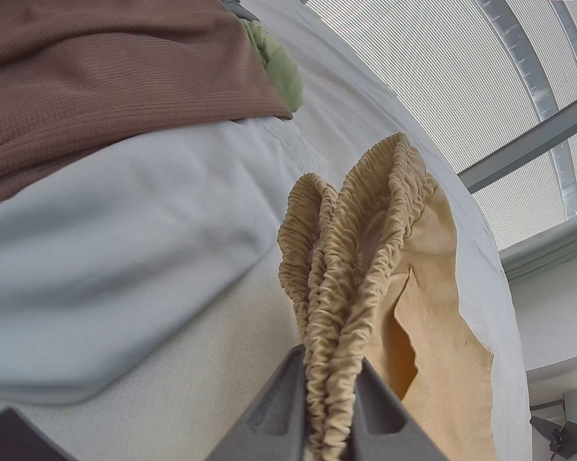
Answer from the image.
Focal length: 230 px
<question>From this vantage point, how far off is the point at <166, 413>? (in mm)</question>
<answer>approximately 85 millimetres</answer>
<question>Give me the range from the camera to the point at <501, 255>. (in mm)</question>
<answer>approximately 1271 millimetres</answer>
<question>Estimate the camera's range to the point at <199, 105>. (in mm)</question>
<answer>approximately 121 millimetres</answer>
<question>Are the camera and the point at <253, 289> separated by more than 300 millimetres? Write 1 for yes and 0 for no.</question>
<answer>0</answer>
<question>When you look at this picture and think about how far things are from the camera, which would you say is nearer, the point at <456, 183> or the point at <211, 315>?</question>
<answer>the point at <211, 315></answer>
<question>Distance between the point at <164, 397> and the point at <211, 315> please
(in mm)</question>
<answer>approximately 49 millimetres</answer>
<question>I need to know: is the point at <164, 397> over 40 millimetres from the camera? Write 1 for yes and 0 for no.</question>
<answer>1</answer>
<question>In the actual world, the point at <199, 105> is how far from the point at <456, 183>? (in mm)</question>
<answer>approximately 1091 millimetres</answer>
